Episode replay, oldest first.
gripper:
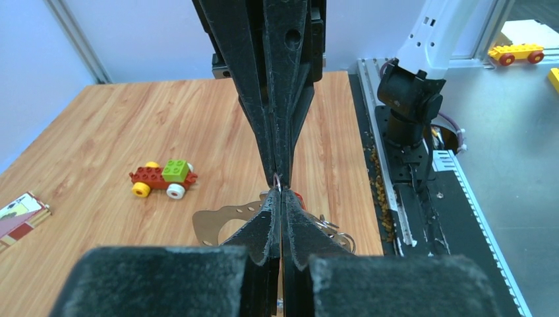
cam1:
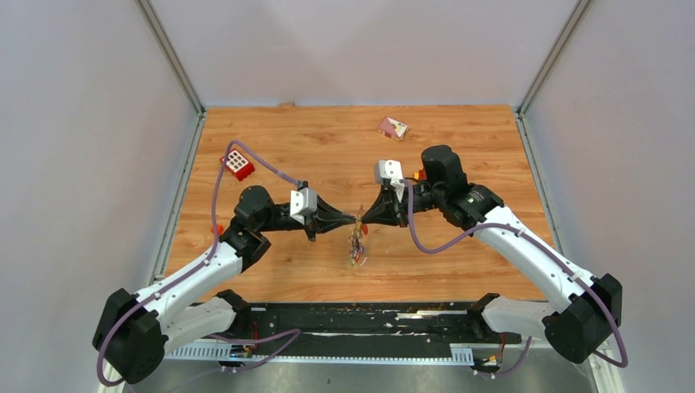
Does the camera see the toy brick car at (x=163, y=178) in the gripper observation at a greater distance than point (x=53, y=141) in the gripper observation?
Nope
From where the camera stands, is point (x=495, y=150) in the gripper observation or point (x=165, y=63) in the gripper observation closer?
Point (x=495, y=150) in the gripper observation
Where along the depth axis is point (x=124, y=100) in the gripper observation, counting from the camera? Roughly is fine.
28 inches
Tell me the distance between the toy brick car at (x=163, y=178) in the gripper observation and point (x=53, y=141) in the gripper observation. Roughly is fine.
14 inches
